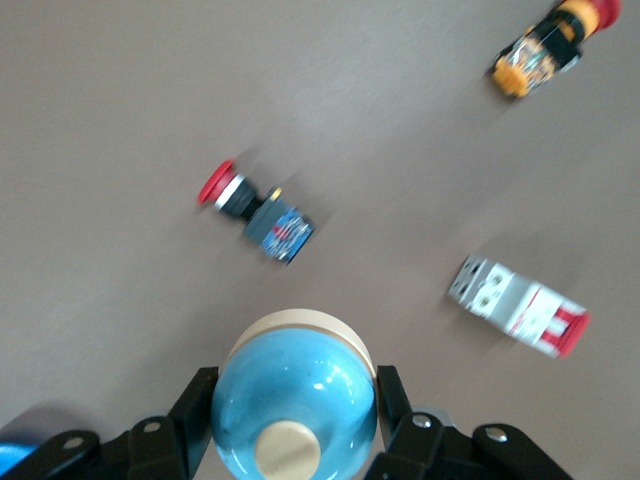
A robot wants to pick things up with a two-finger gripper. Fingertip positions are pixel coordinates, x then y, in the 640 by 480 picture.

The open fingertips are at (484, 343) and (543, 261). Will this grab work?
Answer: Yes

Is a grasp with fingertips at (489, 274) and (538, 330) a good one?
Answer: No

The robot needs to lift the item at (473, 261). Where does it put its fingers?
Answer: [[493, 337], [536, 267]]

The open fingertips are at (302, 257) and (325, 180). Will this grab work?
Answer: No

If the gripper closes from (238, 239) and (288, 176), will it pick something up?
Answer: Yes

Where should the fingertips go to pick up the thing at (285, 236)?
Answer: [[237, 239], [286, 174]]

